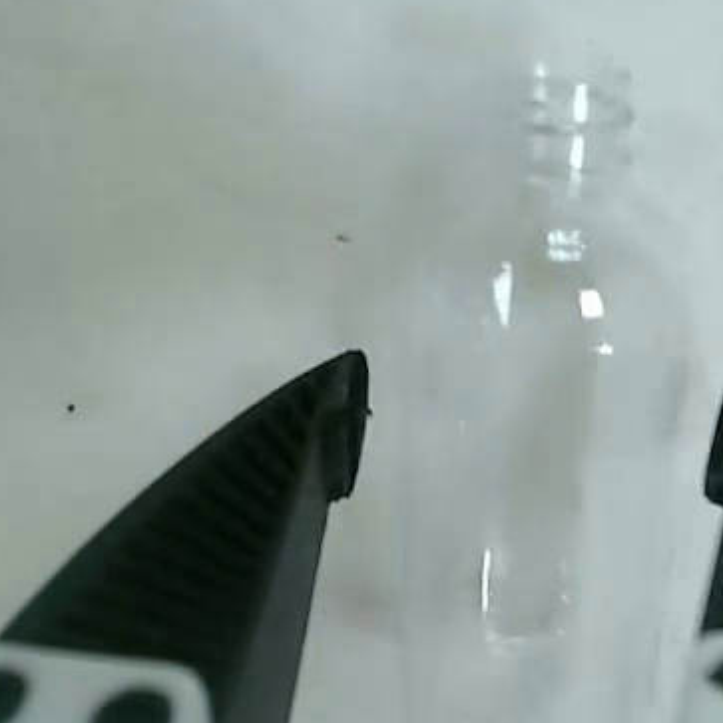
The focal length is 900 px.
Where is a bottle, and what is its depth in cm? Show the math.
Position in the image: (534, 496)
Edges: (412, 413), (673, 424)
Apparent size = √((673 - 412)² + (424 - 413)²) = 261 px
Real size ≈ 4.6 cm
Distance from the camera = focal length · real size / apparent size = 900 · 4.6 / 261 = 15.9 cm
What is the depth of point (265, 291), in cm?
15.0
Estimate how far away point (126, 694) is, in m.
0.07
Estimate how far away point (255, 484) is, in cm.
10.7
